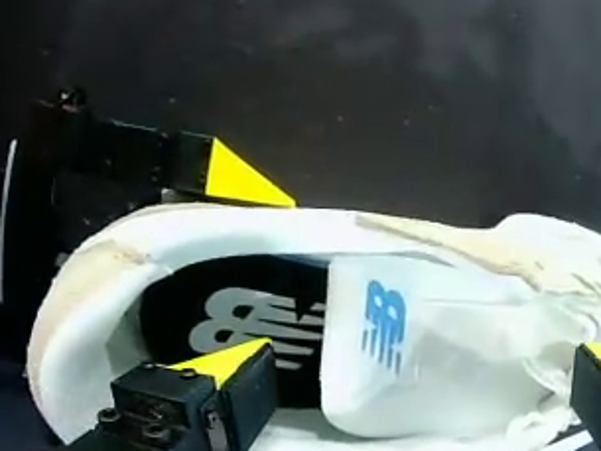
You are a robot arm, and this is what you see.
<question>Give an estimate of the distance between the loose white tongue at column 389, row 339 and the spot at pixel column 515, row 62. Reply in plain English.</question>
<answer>Straight-line distance, the loose white tongue at column 389, row 339 to the spot at pixel column 515, row 62: 17.0 centimeters.</answer>
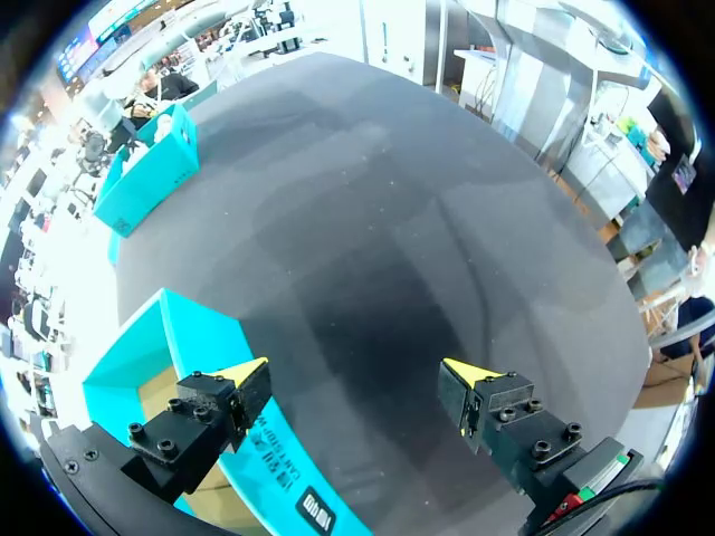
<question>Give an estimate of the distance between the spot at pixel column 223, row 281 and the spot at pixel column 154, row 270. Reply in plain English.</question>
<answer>Straight-line distance, the spot at pixel column 223, row 281 to the spot at pixel column 154, row 270: 20.8 centimeters.</answer>
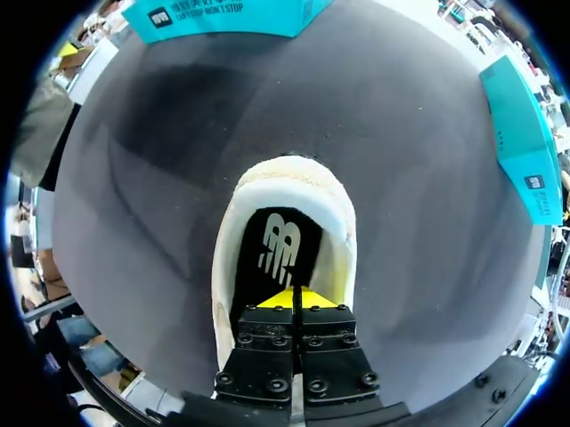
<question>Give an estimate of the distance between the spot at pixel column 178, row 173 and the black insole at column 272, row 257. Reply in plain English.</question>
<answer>Straight-line distance, the spot at pixel column 178, row 173 to the black insole at column 272, row 257: 14.3 centimeters.</answer>
